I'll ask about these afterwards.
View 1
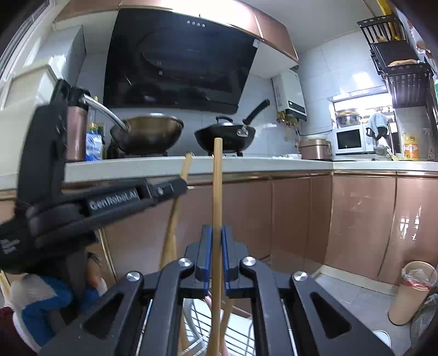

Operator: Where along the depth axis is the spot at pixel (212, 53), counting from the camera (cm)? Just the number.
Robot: 73
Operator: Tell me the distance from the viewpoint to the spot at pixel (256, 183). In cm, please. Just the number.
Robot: 55
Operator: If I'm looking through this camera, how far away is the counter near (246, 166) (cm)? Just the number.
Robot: 52
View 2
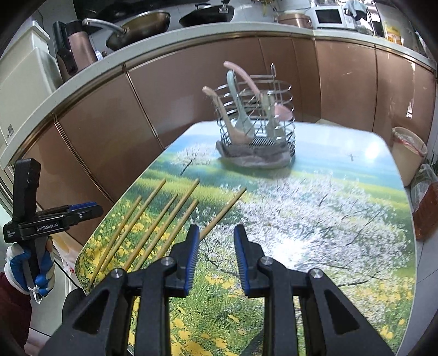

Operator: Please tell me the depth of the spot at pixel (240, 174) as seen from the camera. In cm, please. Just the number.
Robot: 30
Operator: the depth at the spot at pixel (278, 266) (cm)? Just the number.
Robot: 7
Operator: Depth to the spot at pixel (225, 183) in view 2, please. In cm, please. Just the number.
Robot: 30
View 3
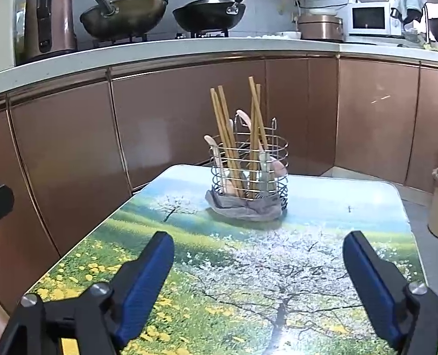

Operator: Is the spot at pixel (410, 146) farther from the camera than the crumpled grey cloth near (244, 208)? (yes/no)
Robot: yes
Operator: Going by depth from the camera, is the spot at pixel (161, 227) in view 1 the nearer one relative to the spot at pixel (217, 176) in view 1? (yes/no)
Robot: no
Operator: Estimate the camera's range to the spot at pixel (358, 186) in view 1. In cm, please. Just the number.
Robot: 71
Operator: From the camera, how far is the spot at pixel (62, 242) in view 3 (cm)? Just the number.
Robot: 60
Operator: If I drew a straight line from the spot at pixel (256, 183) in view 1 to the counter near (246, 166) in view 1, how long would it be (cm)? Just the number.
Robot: 7
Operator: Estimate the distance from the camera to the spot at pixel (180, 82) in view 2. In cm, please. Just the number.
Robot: 46
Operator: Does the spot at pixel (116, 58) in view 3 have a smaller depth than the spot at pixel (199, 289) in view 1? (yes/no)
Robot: no
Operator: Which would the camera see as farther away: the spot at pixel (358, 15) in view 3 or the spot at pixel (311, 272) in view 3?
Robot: spot at pixel (358, 15) in view 3
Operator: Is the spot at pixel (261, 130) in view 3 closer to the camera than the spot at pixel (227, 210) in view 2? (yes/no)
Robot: no
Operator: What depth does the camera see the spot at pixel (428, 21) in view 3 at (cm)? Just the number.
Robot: 101
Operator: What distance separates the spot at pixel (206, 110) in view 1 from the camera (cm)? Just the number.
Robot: 102
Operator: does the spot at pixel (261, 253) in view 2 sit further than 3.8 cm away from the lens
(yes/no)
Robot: yes
